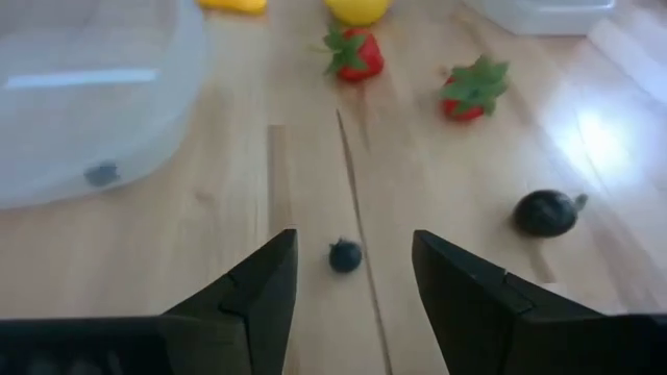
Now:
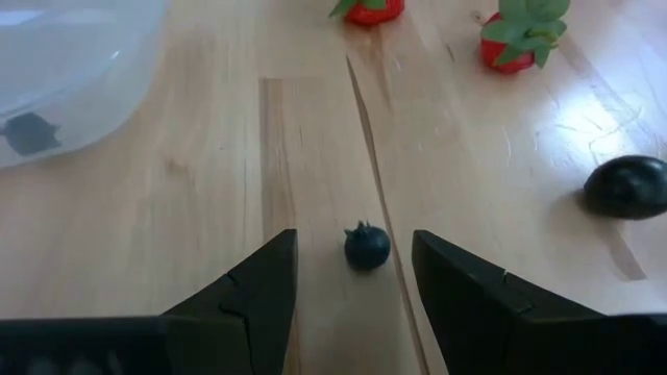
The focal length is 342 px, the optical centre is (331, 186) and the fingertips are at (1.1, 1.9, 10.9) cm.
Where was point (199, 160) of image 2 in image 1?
[221, 192]
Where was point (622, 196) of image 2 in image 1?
[539, 219]
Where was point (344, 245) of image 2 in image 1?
[328, 256]
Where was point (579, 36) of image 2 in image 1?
[526, 90]
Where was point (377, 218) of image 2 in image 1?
[354, 236]
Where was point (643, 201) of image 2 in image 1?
[552, 224]
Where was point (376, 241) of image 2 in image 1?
[351, 253]
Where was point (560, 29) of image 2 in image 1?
[501, 90]
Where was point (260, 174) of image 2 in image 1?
[267, 202]
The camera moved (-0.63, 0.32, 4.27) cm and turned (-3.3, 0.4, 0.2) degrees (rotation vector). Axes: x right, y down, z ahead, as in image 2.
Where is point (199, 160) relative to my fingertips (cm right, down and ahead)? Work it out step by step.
Match in image 1: (221, 192)
Lens distortion: small
With the camera's turn undone = (221, 192) rotated by (3.3, -0.4, -0.2) degrees = (218, 173)
Disparity in x = 218 - 199 = 19 px
Pixels from centre = 218 - 331 = -113 px
Depth = (focal length * move right - pixels from centre * move ahead) / disparity = (342 * (-0.63) - (-113) * 4.27) / 19 = (-215.46 - (-482.51)) / 19 = 267.05 / 19 = 14.1 cm
Right of the camera = (x - centre x) * depth / focal length = (199 - 331) * 14.1 / 342 = -5.4 cm
Down from the camera = (y - centre y) * depth / focal length = (160 - 186) * 14.1 / 342 = -1.1 cm
Offset = (right, down, depth) - fingertips = (-5.4, -1.1, 14.1) - (1.1, 1.9, 10.9) = (-6.5, -3.0, 3.2) cm
Between the fingers? no
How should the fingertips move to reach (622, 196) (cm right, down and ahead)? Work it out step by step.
Match in image 1: (539, 219)
Lens distortion: small
With the camera's turn undone = (539, 219) rotated by (3.3, -0.4, -0.2) degrees = (535, 198)
Disparity in x = 535 - 622 = -87 px
Pixels from centre = 535 - 331 = 204 px
Depth = (focal length * move right - pixels from centre * move ahead) / disparity = (342 * (-0.63) - 204 * 4.27) / (-87) = (-215.46 - 871.08) / (-87) = -1086.54 / (-87) = 12.5 cm
Right of the camera ~ 10.8 cm
Down from the camera ~ 0.4 cm
Offset = (right, down, depth) - fingertips = (10.8, 0.4, 12.5) - (1.1, 1.9, 10.9) = (9.7, -1.5, 1.6) cm
Between the fingers? no
